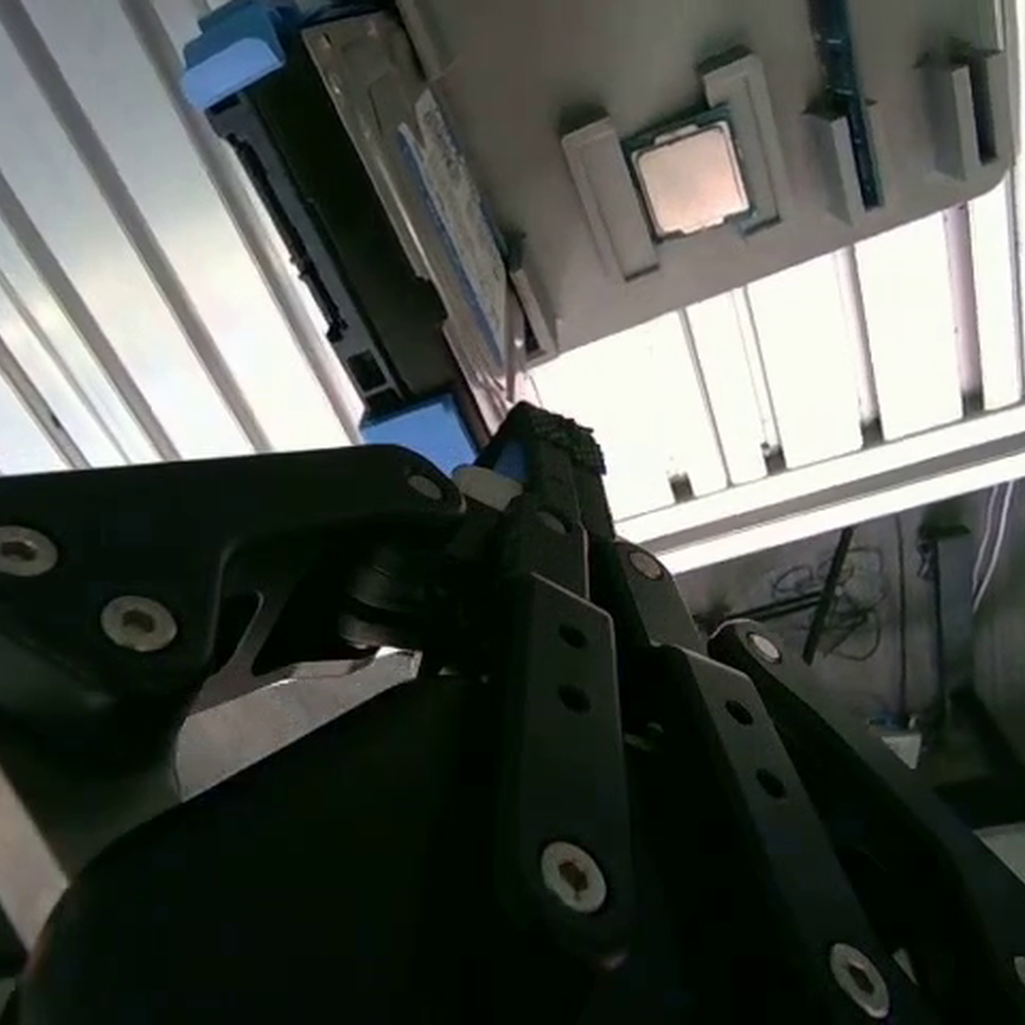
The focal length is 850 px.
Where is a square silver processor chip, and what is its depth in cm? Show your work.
Position in the image: (686, 169)
Edge pixels: (677, 130), (704, 226)
Apparent span = sqrt((704 - 677)^2 + (226 - 130)^2) = 100 px
Real span: about 3.2 cm
Distance from the camera = focal length * real span / apparent span = 850 * 3.2 / 100 = 27.2 cm
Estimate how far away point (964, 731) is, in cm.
156.6
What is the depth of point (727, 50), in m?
0.265
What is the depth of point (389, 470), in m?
0.111
